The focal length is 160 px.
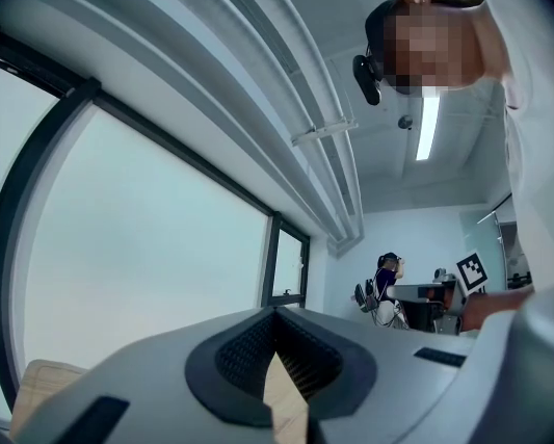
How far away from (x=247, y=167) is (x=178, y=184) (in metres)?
0.461

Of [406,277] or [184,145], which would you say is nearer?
[184,145]

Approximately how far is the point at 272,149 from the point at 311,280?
5.723 feet

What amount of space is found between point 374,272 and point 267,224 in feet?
7.570

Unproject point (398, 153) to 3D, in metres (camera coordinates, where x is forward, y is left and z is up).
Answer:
(2.328, -2.184, 1.251)

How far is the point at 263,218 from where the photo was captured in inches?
62.33

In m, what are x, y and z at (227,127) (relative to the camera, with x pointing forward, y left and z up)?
(0.769, 0.268, 0.522)

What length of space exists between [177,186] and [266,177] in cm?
59.7

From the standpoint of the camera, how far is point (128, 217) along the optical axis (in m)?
0.604

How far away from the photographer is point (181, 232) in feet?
2.807

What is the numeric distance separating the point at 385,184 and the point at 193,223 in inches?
144.39

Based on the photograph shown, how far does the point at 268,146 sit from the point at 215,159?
1.296 ft

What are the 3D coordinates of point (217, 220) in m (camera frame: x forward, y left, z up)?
(1.103, 0.433, 0.010)

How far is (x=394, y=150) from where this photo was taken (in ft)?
7.554

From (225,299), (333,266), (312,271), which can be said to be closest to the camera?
(225,299)

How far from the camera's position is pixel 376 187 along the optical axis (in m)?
3.114

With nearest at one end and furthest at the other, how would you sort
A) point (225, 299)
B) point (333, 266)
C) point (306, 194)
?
point (225, 299) < point (306, 194) < point (333, 266)

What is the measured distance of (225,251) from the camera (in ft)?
3.703

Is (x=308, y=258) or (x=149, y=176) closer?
(x=149, y=176)

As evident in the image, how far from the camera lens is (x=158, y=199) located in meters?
0.754

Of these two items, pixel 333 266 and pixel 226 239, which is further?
pixel 333 266

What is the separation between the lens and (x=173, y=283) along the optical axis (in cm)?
76.1

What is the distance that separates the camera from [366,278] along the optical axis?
8.524ft
